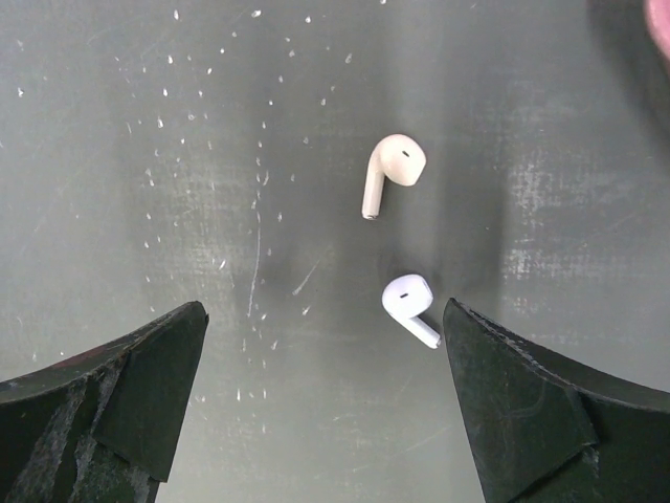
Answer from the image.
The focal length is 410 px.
Along the gripper's axis, how far is the white earbud at (399,157) ahead of the jaws? [cm] around 3.0 cm
How far is the white earbud at (399,157) displaced sideways from the gripper fingers? [cm] 2.5 cm to the right
